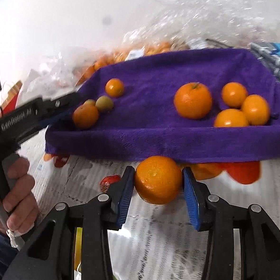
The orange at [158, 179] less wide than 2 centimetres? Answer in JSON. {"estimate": false}
